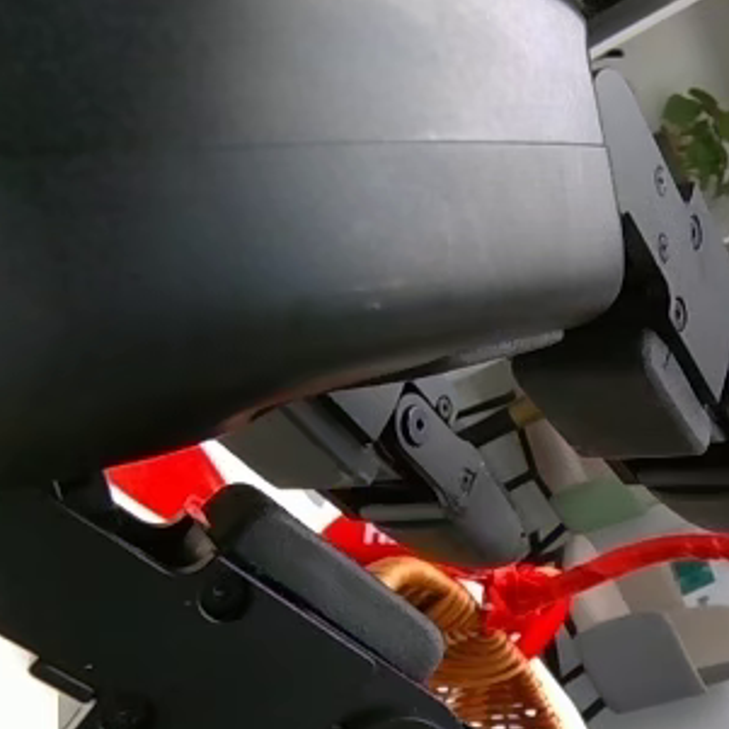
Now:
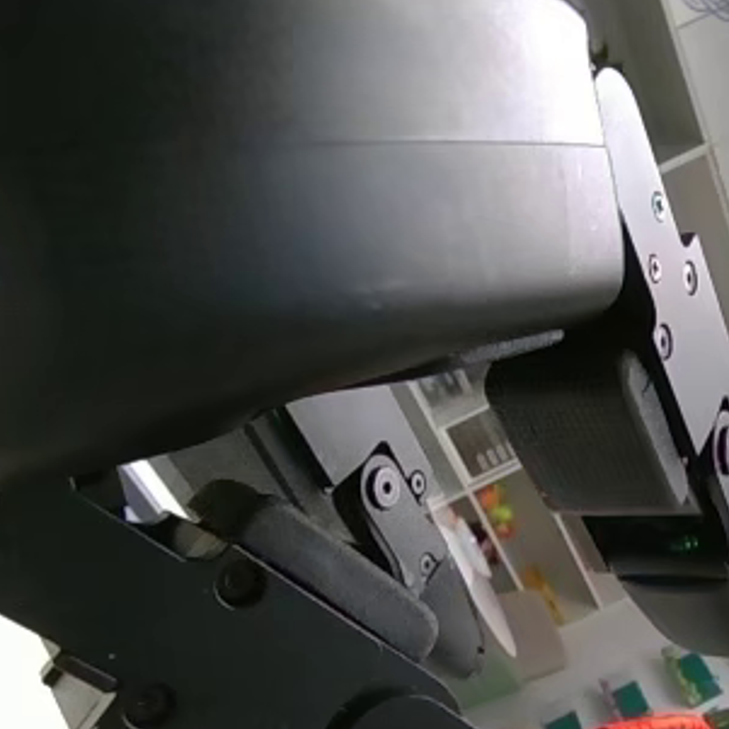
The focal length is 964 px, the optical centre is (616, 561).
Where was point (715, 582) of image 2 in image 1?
moved
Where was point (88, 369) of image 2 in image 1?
on the gripper
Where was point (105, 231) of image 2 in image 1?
on the gripper
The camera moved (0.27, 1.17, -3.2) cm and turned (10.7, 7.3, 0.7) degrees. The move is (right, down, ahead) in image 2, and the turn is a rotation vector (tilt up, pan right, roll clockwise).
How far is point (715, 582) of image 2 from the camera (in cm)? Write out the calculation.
Same point in image 1: it moved, so can't triangulate
Depth by eye ≈ 16.1 cm
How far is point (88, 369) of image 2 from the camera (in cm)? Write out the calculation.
Same point in image 1: it moves with the camera, so can't triangulate
Depth by eye ≈ 5.7 cm
